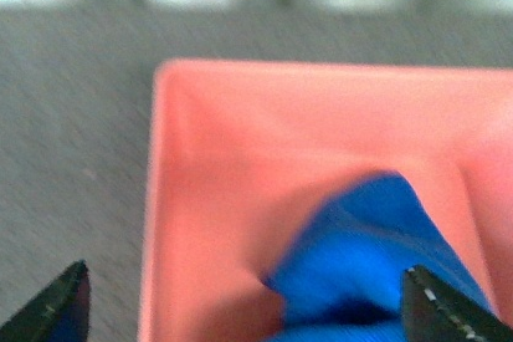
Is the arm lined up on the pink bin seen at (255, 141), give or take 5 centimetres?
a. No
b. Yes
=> a. No
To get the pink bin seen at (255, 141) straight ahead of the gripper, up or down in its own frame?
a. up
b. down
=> b. down
